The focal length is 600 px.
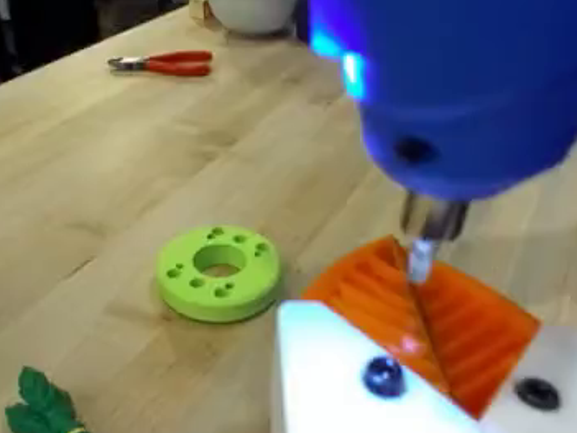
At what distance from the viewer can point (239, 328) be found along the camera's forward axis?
0.395 m

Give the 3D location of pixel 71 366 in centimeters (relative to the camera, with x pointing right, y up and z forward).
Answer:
(-13.4, -9.2, 35.9)

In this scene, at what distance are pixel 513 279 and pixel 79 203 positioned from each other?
13.98 inches

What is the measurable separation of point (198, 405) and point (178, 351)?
1.73 inches

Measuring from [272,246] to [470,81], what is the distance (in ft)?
1.182

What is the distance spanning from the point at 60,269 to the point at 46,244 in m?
0.035

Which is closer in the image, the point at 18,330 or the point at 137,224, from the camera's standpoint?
the point at 18,330

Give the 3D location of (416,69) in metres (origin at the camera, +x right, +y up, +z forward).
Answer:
(0.017, 0.019, 0.081)

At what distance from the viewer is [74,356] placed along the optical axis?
0.366 m

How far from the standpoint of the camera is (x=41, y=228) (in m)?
0.473

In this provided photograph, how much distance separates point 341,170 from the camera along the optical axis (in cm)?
57.7

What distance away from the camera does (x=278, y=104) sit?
0.692 meters

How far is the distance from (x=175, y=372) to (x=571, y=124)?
31.3cm

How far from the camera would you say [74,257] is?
446 mm

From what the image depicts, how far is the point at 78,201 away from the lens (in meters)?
0.507

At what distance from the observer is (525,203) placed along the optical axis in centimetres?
54.7

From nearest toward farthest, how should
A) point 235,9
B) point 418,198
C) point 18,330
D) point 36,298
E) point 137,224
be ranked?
point 418,198 → point 18,330 → point 36,298 → point 137,224 → point 235,9

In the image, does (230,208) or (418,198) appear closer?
(418,198)

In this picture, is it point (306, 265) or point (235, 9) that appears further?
point (235, 9)

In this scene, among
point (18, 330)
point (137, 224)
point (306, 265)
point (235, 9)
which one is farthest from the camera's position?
point (235, 9)

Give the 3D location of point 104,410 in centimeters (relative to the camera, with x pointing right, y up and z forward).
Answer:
(-10.6, -11.1, 33.4)

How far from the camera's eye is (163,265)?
41.1 centimetres

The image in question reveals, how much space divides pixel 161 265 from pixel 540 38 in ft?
1.183
